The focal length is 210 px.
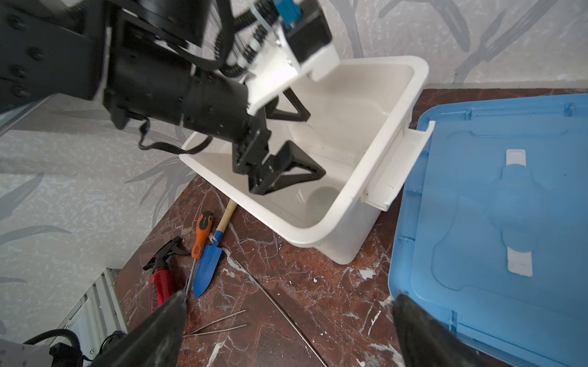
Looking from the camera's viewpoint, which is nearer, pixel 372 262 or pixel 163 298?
pixel 372 262

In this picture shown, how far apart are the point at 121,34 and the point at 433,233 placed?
1.252 ft

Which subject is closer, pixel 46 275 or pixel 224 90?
pixel 224 90

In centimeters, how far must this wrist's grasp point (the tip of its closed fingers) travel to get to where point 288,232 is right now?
9.1

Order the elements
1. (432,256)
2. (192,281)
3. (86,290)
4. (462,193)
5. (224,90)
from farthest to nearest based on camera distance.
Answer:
(86,290)
(192,281)
(462,193)
(432,256)
(224,90)

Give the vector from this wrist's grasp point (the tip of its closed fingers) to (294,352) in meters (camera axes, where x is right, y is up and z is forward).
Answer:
(0.012, -0.167, 0.192)

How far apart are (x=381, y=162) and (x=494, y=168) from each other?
219mm

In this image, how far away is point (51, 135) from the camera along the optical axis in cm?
45.4

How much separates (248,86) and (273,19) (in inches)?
2.35

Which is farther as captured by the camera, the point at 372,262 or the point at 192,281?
the point at 192,281

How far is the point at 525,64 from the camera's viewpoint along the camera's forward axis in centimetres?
34.6

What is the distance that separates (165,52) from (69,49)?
0.197 feet

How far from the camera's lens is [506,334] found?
0.209 metres

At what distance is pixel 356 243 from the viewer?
0.926 ft

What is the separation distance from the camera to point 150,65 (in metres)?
0.160

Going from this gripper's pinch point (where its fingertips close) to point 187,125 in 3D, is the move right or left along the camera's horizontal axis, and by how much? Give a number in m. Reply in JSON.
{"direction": "left", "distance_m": 0.089}

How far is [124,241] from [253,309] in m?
0.498

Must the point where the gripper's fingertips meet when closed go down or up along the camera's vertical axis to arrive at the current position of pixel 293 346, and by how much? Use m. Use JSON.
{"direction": "down", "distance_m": 0.162}

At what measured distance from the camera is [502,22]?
0.326 meters

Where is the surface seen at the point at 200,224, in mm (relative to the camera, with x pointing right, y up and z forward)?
(-193, -83, 465)

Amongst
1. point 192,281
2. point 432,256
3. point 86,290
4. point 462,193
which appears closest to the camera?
point 432,256

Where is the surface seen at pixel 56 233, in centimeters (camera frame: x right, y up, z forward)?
(-55.7, -10.9, 49.9)

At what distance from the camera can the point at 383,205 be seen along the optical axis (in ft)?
0.595

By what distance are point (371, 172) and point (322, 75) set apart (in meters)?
0.090

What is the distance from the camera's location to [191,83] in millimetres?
174

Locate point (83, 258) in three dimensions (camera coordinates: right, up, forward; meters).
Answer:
(-0.538, -0.182, 0.547)

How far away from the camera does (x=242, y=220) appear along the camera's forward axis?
1.498 ft
